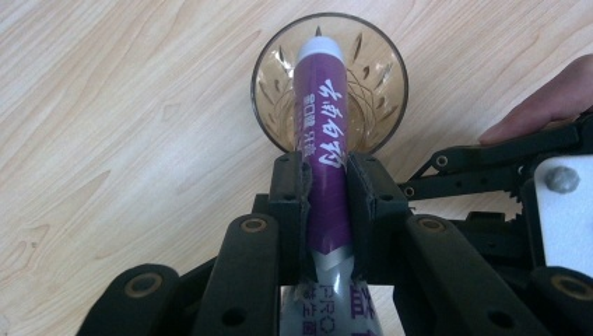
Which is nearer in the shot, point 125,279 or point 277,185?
point 125,279

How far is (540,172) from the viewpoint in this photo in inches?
4.65

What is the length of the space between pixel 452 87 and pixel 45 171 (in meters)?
0.354

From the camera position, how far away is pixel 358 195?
8.8 cm

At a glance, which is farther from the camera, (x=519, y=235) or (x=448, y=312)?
(x=519, y=235)

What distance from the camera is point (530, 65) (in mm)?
241

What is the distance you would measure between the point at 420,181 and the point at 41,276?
0.316 meters

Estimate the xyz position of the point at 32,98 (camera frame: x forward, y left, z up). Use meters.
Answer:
(0.268, 0.234, 0.062)

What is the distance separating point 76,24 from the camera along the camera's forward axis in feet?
0.879

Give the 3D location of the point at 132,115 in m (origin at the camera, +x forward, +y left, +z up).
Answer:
(0.261, 0.142, 0.046)

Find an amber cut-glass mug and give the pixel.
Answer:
[375,90]

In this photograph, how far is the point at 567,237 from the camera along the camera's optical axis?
0.116 m

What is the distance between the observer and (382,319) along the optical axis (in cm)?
24.2

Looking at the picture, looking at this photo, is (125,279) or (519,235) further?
(519,235)

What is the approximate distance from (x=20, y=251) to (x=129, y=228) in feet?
0.331

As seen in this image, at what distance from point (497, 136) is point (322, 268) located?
106mm

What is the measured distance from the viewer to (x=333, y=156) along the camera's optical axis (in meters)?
0.110

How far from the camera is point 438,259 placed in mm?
62
